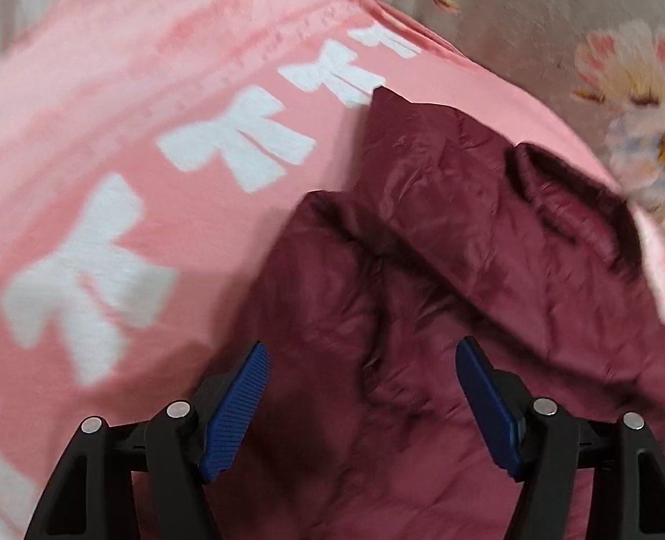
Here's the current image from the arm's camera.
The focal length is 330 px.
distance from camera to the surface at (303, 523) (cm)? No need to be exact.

11 centimeters

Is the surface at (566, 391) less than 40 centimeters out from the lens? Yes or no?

yes

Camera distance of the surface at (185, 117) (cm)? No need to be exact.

22 centimeters

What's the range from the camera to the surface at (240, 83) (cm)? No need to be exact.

26 centimeters

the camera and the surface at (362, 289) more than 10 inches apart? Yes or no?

no

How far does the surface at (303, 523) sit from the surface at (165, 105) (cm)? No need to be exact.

29 centimeters

